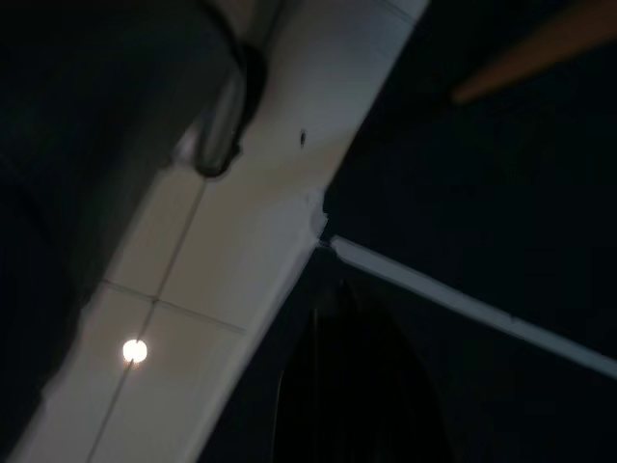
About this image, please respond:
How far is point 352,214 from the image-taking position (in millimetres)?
509

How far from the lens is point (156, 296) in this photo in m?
0.59

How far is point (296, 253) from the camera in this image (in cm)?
52.4

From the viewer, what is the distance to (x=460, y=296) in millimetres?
532

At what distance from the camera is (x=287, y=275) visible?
533 mm

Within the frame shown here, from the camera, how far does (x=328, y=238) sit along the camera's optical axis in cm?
51.5

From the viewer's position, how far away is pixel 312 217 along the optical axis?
51.3cm

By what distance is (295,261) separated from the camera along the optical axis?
52.7cm

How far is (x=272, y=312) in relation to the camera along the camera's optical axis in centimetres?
55.1

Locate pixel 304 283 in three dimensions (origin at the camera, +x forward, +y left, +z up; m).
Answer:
(0.531, 0.007, -0.076)
